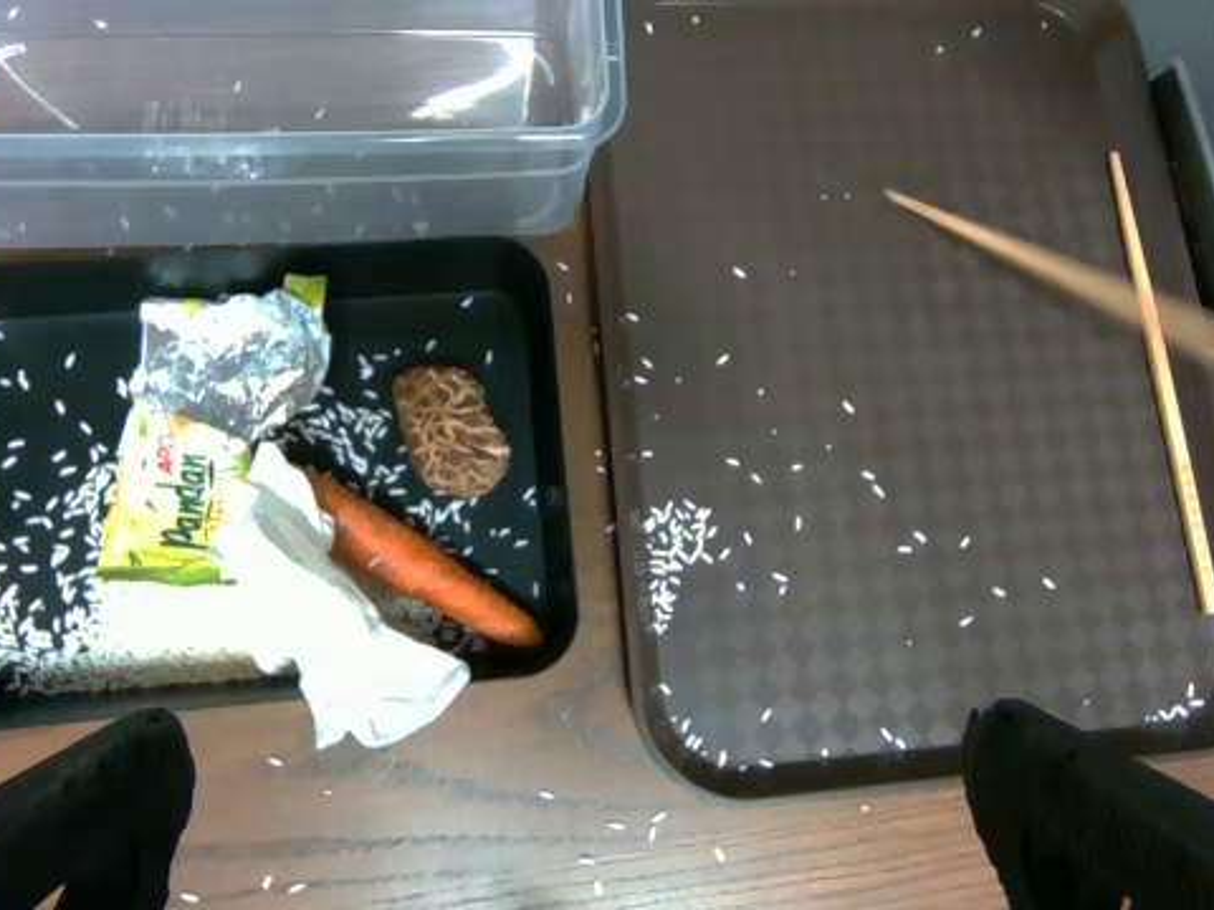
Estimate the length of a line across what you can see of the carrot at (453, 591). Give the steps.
Actual span ~ 9.8 cm
Edges: (335, 520), (538, 643)
Span in the image = sqrt((538 - 335)**2 + (643 - 520)**2) = 237 px
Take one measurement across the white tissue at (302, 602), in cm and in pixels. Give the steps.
Actual span ~ 10.3 cm
Edges: (228, 515), (414, 732)
Span in the image = sqrt((414 - 228)**2 + (732 - 515)**2) = 286 px
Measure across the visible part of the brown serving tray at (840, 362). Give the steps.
Actual span ~ 27.2 cm
Edges: (609, 410), (1143, 355)
Span in the image = sqrt((1143 - 609)**2 + (410 - 355)**2) = 537 px
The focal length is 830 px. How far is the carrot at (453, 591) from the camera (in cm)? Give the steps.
Depth = focal length * actual span / span in the image = 830 * 9.8 / 237 = 34.3 cm
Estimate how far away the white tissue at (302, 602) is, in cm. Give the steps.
Depth = focal length * actual span / span in the image = 830 * 10.3 / 286 = 29.9 cm
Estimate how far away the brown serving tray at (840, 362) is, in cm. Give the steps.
Depth = focal length * actual span / span in the image = 830 * 27.2 / 537 = 42.0 cm
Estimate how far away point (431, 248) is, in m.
0.356
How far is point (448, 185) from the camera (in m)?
0.335
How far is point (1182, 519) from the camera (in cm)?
39.5
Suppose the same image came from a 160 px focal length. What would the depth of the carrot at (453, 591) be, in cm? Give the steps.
Depth = focal length * actual span / span in the image = 160 * 9.8 / 237 = 6.6 cm
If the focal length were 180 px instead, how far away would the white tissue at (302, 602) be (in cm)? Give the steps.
Depth = focal length * actual span / span in the image = 180 * 10.3 / 286 = 6.5 cm
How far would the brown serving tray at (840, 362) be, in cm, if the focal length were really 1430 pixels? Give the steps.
Depth = focal length * actual span / span in the image = 1430 * 27.2 / 537 = 72.4 cm
